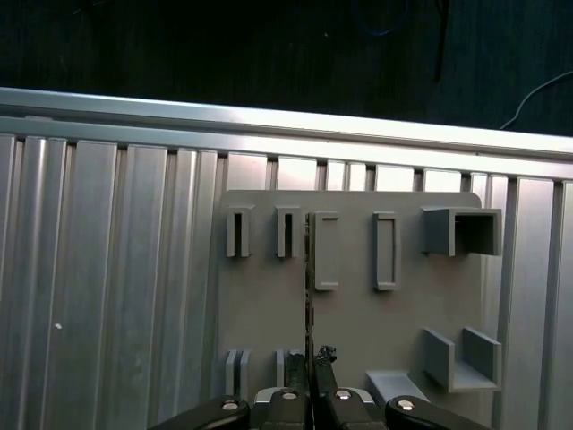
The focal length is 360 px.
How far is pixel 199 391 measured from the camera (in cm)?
27.7

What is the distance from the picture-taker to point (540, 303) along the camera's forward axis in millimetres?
291

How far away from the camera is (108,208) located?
27.5 centimetres

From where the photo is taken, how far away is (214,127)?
0.288 metres

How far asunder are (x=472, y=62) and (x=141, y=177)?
4.047 feet

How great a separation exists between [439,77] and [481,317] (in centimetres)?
106.5

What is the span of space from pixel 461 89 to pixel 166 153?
1.156 metres

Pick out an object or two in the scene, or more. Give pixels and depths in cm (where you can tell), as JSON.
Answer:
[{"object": "grey fixture plate", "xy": [358, 313], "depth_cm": 27.7}, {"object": "ram", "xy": [309, 287]}]

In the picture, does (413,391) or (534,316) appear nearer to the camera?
(413,391)

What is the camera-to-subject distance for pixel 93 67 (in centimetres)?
109.0

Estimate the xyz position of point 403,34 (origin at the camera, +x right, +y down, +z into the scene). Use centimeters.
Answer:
(38.2, -59.9, 113.7)

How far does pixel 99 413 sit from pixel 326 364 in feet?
0.741

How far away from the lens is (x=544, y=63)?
1167 mm

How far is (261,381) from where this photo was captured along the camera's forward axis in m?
0.273

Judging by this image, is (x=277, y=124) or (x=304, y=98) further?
(x=304, y=98)

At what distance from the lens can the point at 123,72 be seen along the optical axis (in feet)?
3.581

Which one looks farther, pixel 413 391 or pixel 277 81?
pixel 277 81

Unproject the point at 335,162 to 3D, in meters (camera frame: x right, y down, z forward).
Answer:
(0.040, -0.046, 0.285)
